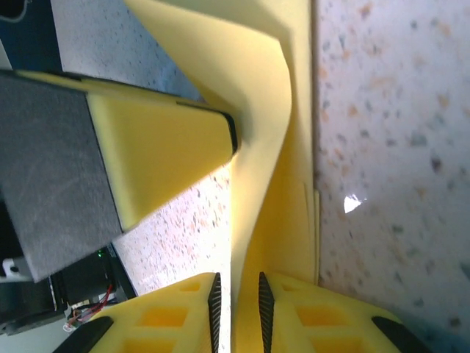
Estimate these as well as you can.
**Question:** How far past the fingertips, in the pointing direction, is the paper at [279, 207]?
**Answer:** 0.4 in.

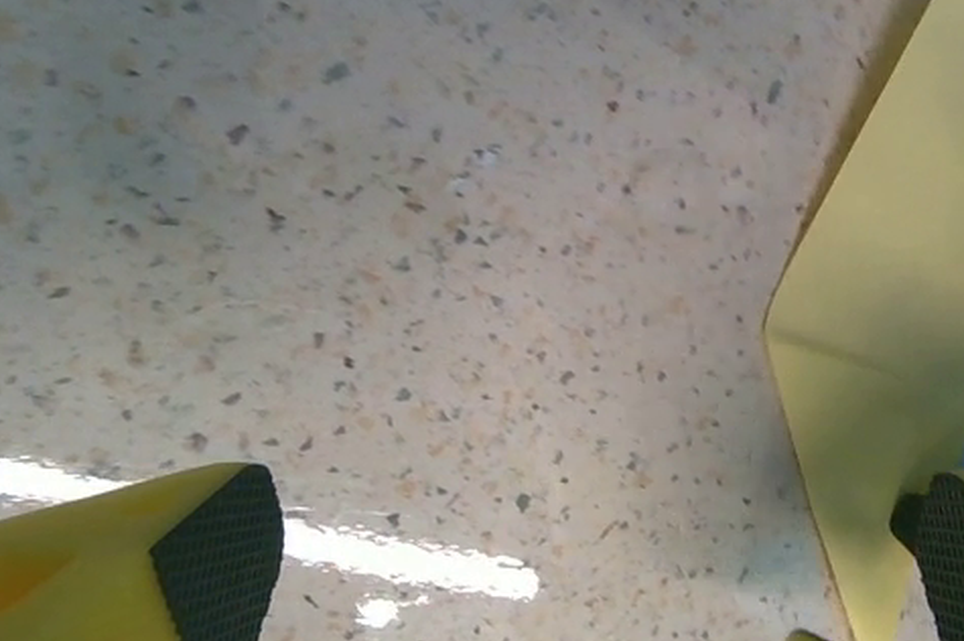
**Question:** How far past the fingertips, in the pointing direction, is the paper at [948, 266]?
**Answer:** 4.8 in.

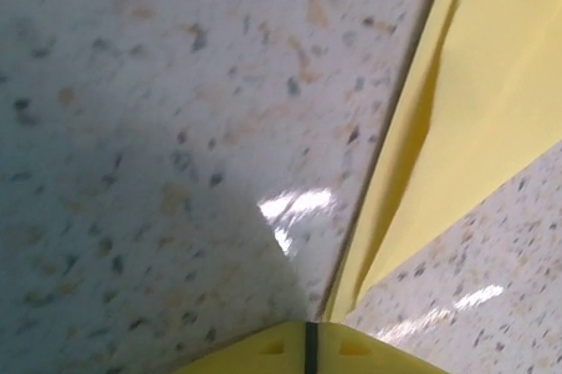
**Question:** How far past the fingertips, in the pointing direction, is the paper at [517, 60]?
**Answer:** 1.4 in.

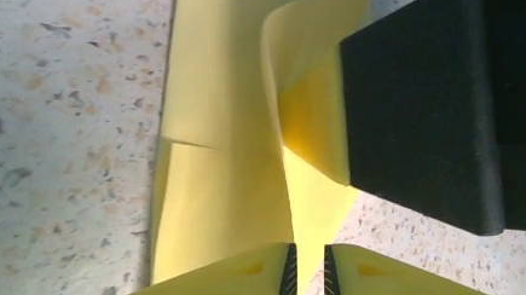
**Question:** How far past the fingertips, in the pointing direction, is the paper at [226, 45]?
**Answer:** 2.8 in.

